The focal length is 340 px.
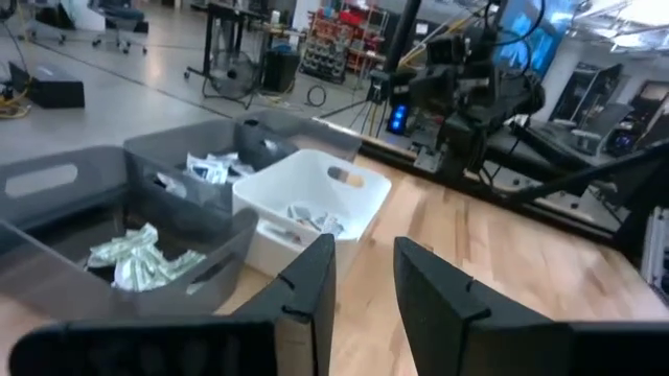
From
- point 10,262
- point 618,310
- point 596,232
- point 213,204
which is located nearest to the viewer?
point 10,262

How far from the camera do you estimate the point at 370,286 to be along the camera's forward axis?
0.33 m

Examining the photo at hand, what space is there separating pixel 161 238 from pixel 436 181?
0.42 meters

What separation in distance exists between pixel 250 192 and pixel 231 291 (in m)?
0.10

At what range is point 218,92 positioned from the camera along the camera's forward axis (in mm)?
2762

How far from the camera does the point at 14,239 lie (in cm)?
22.3

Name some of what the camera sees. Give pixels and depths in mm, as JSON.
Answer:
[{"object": "grey bin", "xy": [141, 259], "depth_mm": 284}]

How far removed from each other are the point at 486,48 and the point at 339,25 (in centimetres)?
255.8

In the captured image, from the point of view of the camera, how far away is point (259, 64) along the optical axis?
8.980 ft

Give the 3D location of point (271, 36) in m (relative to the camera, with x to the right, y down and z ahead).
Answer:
(-0.529, -1.245, 2.698)

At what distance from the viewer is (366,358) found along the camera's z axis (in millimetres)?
265

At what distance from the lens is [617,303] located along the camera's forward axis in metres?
0.39

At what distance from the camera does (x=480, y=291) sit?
0.07 metres

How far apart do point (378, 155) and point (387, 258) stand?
0.27 m

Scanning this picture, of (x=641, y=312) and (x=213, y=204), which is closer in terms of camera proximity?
(x=213, y=204)

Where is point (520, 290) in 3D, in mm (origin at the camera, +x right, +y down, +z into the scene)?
(204, 111, 376)

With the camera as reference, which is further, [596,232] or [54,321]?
[596,232]

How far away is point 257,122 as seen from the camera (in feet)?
1.68
